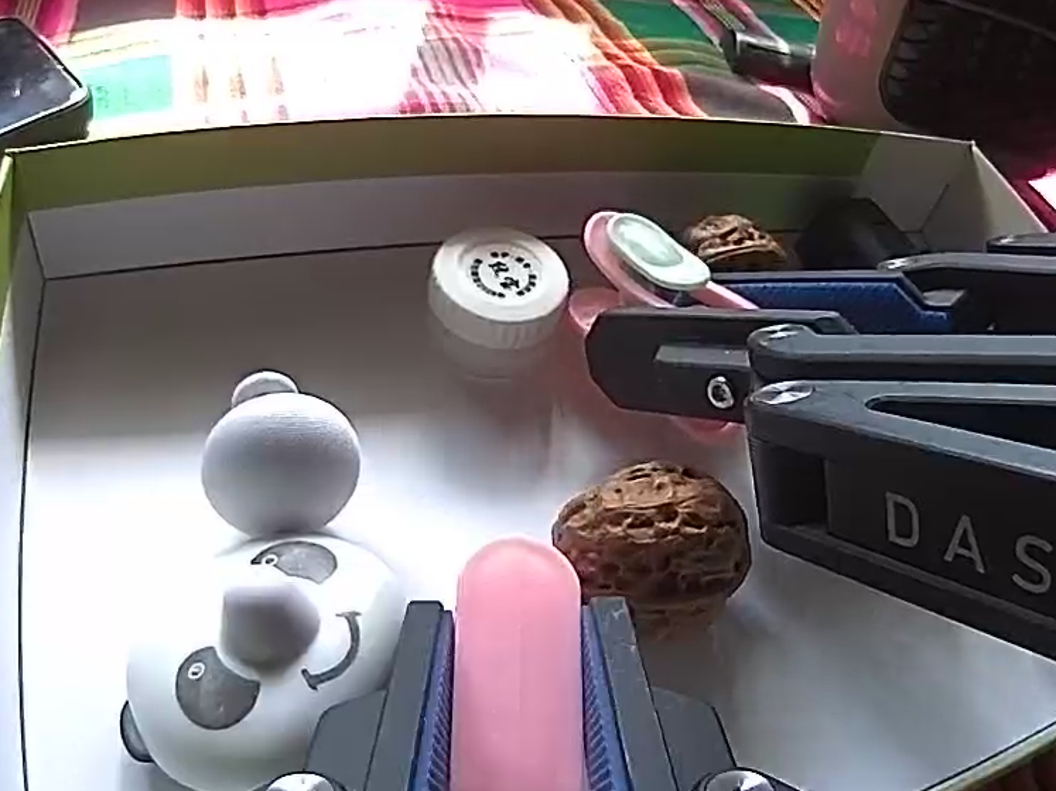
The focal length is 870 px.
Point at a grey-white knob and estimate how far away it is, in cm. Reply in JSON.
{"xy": [282, 458], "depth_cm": 12.8}
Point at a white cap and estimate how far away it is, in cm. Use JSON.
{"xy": [496, 286], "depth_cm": 16.3}
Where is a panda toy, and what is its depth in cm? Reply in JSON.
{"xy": [259, 660], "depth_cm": 10.7}
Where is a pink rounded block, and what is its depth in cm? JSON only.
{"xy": [519, 702], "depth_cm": 10.5}
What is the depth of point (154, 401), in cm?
15.5
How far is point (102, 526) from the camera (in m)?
0.14
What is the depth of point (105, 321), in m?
0.16
